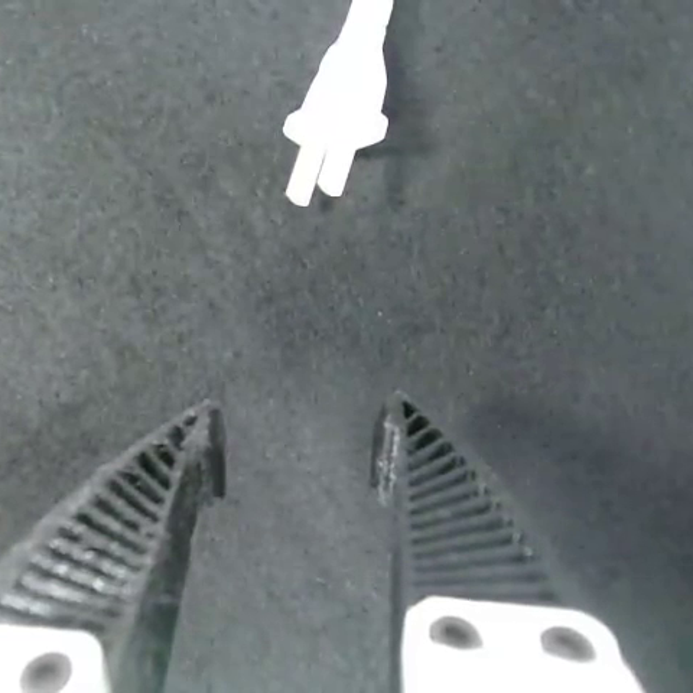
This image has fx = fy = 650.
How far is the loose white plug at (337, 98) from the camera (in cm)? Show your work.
True size ≈ 1.9 cm
Opposite edges: (311, 84), (387, 126)
Apparent size = √((387 − 311)² + (126 − 84)²) = 87 px
Distance = focal length × true size ÷ apparent size = 650 × 1.9 ÷ 87 = 14.2 cm
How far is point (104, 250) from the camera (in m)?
0.160
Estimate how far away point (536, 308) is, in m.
0.143
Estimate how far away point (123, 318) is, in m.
0.158
